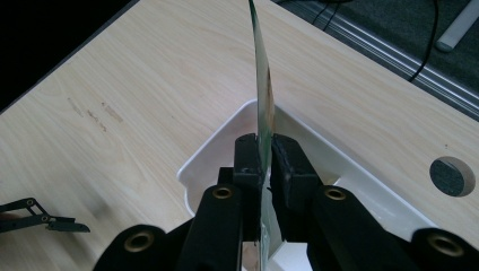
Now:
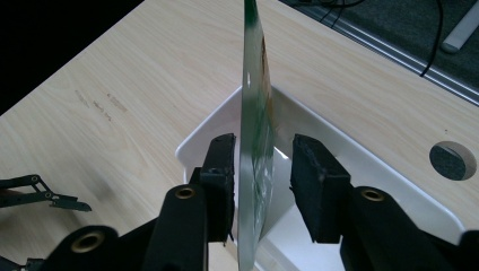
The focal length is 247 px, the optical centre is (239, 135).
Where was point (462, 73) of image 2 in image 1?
[455, 73]
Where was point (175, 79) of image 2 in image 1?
[173, 88]
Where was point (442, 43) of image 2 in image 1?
[436, 42]
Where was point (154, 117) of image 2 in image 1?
[151, 129]
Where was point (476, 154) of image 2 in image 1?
[474, 169]
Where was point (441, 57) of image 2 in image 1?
[435, 55]
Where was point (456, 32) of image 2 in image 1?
[451, 30]
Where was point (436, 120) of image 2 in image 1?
[437, 134]
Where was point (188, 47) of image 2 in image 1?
[185, 54]
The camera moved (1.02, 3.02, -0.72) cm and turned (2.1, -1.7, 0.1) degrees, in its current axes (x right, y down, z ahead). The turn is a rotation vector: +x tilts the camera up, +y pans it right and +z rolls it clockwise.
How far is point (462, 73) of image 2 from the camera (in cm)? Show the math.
In image 1: (455, 73)
Lens distortion: small
Corrected for the turn = (455, 73) rotated by (-2.1, 1.7, -0.1) degrees = (466, 81)
Parallax in y = 81 − 73 = 8 px, too small to triangulate
Depth ≈ 101.4 cm
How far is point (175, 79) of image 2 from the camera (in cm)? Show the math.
In image 1: (173, 88)
Lens distortion: small
Corrected for the turn = (173, 88) rotated by (-2.1, 1.7, -0.1) degrees = (181, 98)
Parallax in y = 98 − 79 = 19 px
Pixels from centre = 98 − 135 = -37 px
Depth = (focal length × move down − pixels from centre × move ahead) ÷ parallax = (247 × 3.02 − (-37) × (-0.72)) ÷ 19 = (745.94 − 26.64) ÷ 19 = 719.3 ÷ 19 = 37.9 cm
